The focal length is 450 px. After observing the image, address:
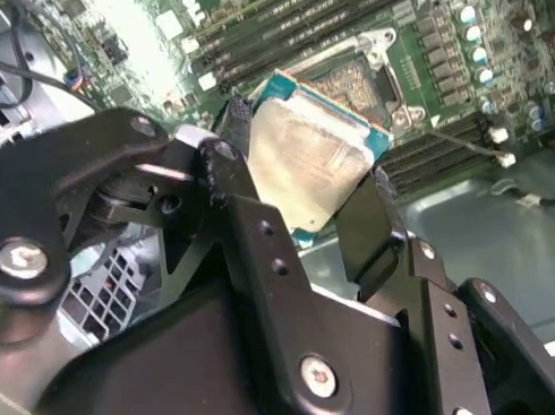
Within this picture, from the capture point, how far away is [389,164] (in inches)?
12.28

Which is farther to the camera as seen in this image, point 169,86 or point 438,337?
point 169,86

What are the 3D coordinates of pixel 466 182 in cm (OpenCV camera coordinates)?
(13.4, -1.8, 32.0)

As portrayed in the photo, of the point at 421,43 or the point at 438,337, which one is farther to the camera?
the point at 421,43

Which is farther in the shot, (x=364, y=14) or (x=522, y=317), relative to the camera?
(x=364, y=14)

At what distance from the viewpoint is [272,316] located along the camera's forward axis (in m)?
0.068

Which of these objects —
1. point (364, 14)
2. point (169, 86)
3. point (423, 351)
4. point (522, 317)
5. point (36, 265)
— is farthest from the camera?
point (169, 86)

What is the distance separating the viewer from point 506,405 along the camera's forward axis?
0.096 metres

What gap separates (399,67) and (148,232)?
0.229 metres

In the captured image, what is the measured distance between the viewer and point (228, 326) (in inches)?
2.83

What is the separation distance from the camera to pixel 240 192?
0.098 m

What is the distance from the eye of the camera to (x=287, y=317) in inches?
2.74

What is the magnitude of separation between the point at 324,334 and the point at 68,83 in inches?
10.28

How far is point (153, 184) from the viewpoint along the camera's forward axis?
0.102 meters

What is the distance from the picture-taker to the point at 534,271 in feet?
0.786

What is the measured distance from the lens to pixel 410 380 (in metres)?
0.081

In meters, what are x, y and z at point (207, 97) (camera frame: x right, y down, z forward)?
(-0.046, -0.072, 0.291)

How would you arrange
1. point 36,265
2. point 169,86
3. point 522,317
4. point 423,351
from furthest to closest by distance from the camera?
point 169,86
point 522,317
point 423,351
point 36,265

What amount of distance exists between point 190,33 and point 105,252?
0.471ft

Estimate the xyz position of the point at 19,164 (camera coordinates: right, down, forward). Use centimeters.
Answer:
(-4.3, -0.7, 7.4)

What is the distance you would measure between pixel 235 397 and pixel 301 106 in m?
0.093

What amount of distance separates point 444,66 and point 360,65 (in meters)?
0.051

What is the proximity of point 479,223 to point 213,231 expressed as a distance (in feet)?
0.798
